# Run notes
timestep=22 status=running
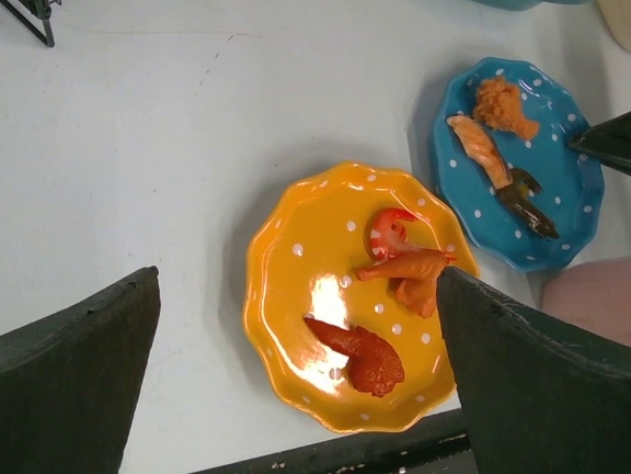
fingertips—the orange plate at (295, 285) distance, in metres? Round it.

0.19 m

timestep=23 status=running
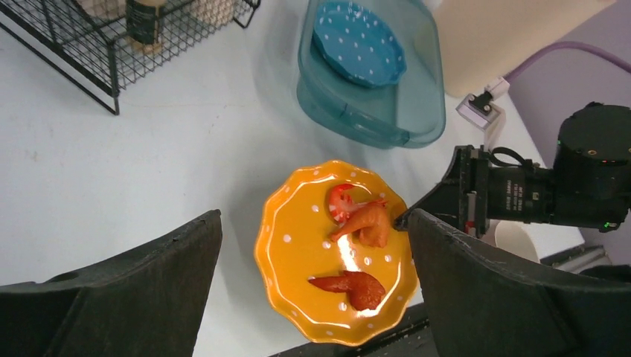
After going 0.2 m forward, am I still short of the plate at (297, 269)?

no

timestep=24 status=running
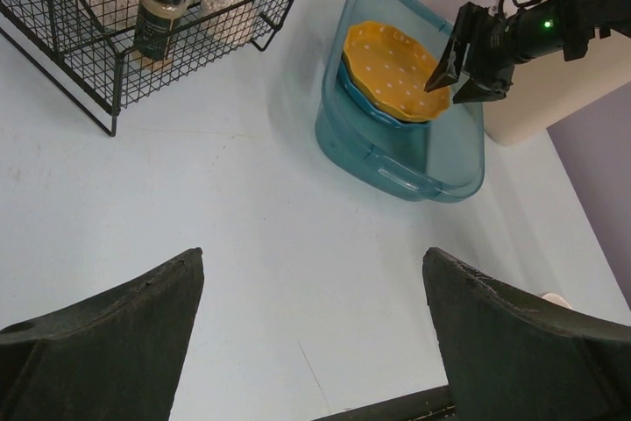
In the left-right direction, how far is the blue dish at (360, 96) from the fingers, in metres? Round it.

right: 0.07 m

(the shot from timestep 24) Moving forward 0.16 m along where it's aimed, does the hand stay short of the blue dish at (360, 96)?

yes

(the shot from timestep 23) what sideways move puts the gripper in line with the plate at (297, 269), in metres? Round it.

left: 0.02 m

